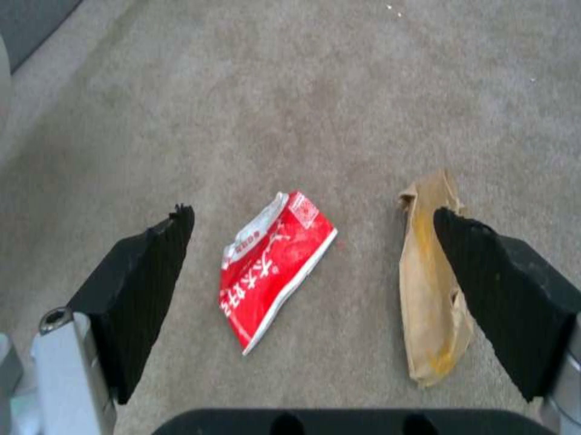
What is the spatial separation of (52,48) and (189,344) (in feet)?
1.983

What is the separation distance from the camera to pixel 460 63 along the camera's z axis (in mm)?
510

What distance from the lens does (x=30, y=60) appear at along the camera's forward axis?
0.598 m

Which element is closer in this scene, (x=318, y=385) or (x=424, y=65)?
(x=318, y=385)

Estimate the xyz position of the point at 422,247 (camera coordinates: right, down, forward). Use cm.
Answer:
(14.3, 2.4, 32.4)

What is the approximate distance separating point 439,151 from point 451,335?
0.736ft

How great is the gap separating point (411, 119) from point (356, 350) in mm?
291

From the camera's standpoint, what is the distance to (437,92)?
484 millimetres

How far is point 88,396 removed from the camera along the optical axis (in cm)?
5.7

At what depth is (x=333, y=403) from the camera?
0.307 metres

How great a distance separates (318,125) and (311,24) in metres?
0.212

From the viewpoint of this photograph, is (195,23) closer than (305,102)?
No

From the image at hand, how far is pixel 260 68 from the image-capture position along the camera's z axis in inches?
21.20

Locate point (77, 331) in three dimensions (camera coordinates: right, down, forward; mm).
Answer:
(-48, 19, 65)

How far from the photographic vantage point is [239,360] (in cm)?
33.1

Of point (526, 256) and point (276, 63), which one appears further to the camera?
point (276, 63)

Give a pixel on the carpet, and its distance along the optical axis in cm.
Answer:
(302, 90), 50.6 cm

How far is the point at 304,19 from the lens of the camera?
59.3 cm
